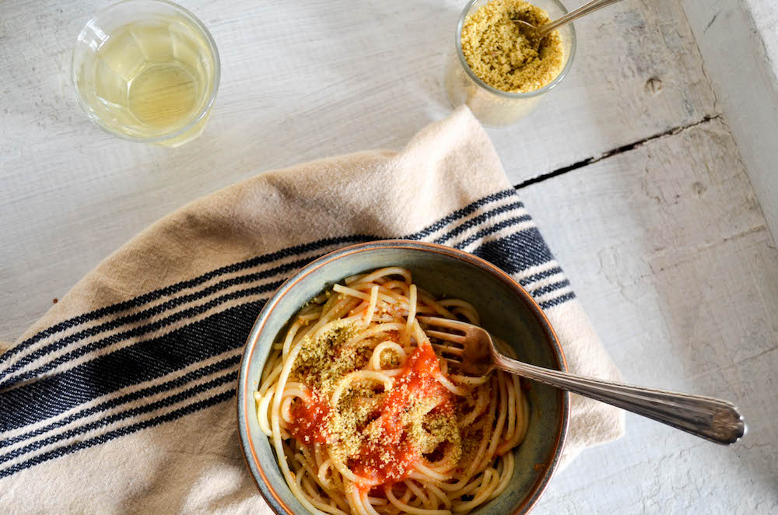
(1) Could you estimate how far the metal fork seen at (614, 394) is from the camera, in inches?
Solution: 19.6in
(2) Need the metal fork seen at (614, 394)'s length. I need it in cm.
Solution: 17.5cm
